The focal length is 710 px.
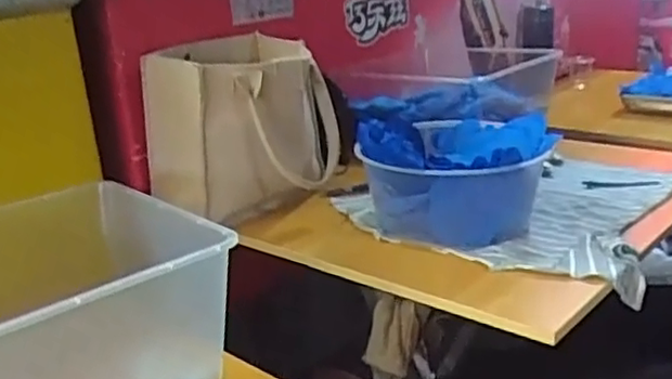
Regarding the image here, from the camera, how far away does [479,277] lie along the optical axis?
73.3 cm

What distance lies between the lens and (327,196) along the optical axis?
3.285 feet

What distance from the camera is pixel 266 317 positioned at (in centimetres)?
125.7

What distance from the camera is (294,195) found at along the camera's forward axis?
92.9 cm

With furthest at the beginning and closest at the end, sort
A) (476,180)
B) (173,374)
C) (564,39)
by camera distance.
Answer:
(564,39)
(476,180)
(173,374)

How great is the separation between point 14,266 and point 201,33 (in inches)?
16.56

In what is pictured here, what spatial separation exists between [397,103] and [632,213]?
465 millimetres

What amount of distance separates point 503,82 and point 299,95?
0.352 m

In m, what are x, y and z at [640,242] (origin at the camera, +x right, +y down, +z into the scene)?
(0.333, 0.058, 0.772)

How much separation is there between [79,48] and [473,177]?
532mm

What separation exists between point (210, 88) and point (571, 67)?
1222mm

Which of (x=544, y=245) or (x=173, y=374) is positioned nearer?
(x=173, y=374)

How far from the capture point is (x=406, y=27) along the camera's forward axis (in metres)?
1.381

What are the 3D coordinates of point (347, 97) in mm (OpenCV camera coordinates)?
(19, -155, 1196)

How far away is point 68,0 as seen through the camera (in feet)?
2.851

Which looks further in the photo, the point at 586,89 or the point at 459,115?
the point at 586,89

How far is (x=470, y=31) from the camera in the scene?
5.172 ft

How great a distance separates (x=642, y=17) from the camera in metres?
2.191

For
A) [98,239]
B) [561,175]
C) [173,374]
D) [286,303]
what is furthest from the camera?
[286,303]

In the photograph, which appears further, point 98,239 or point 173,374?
point 98,239

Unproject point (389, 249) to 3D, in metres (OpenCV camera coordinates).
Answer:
(0.062, 0.070, 0.816)

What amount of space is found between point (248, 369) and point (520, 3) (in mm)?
1289

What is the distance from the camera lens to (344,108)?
1155 millimetres
